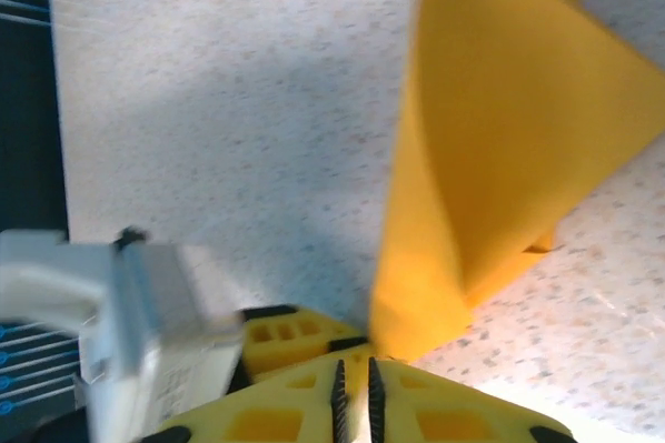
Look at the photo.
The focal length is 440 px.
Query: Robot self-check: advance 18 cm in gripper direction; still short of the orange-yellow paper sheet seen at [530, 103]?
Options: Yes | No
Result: No
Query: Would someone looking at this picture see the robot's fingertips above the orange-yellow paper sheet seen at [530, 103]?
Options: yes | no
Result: no
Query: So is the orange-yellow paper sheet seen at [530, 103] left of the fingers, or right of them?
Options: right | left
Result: right
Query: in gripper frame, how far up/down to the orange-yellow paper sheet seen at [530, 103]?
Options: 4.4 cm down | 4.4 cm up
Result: 4.4 cm up
